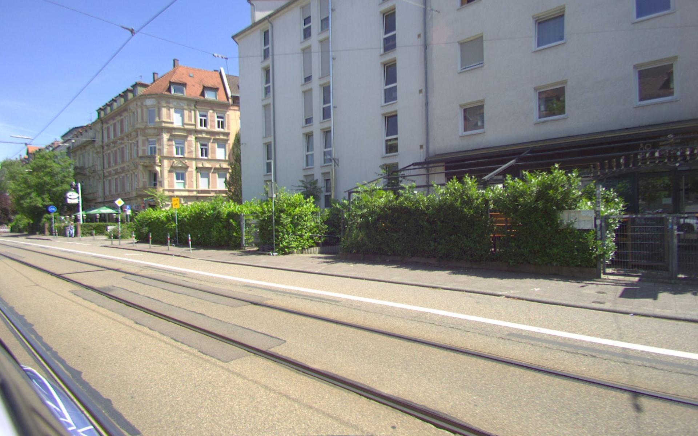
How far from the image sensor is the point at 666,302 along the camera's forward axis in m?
6.64

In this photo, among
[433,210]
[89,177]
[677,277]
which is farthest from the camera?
[89,177]

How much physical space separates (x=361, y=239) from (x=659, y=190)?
1320cm

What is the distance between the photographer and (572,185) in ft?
28.6

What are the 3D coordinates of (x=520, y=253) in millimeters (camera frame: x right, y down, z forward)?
(4573, 926, 9397)

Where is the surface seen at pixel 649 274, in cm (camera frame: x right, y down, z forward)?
(733, 135, 869)

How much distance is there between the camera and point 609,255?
8205 millimetres

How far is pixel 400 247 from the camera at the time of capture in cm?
1191

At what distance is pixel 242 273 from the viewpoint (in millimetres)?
11362

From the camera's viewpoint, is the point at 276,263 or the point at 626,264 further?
the point at 276,263

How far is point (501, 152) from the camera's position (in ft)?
49.9

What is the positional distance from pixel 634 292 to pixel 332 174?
1600 centimetres

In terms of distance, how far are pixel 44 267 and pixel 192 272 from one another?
6.26m

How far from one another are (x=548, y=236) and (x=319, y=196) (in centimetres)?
1536

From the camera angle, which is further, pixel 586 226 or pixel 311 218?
pixel 311 218

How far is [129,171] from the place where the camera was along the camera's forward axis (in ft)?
142

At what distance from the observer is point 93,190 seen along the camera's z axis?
5436 centimetres

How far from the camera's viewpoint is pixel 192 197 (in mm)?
42904

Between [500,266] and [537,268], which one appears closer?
[537,268]

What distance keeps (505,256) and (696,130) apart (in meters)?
7.36

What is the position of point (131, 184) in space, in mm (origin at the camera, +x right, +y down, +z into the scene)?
(-25665, -3767, 43794)

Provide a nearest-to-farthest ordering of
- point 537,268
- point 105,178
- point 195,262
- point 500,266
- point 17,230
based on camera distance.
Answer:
point 537,268 → point 500,266 → point 195,262 → point 105,178 → point 17,230

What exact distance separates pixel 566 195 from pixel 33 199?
60.1 m
